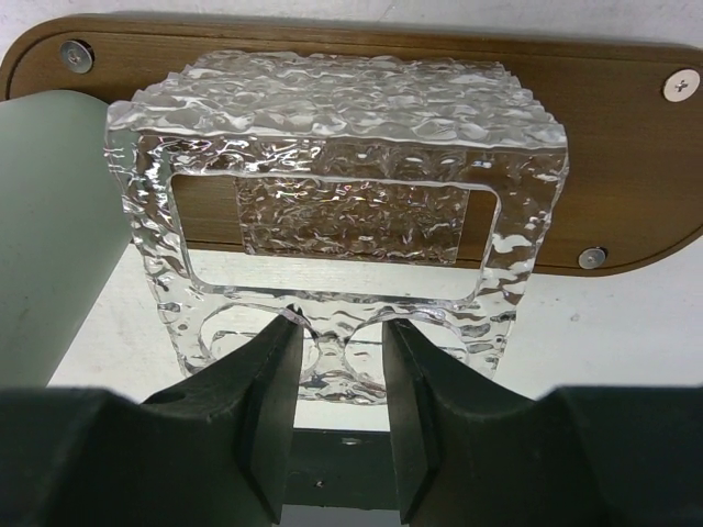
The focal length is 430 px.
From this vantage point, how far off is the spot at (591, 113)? About 16.2 centimeters.
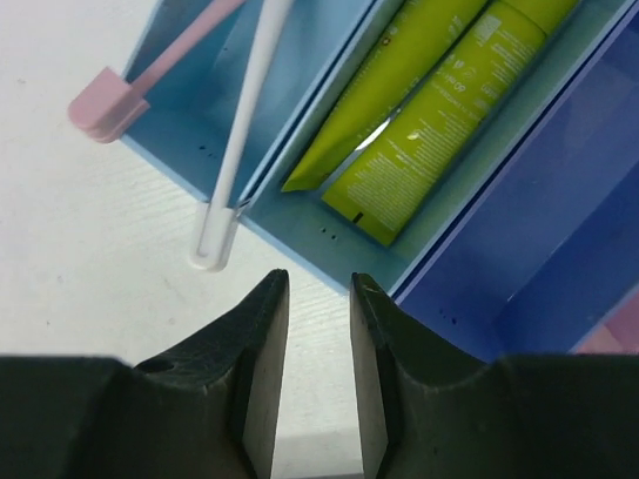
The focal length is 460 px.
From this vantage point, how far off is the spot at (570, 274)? About 22.4 centimeters.
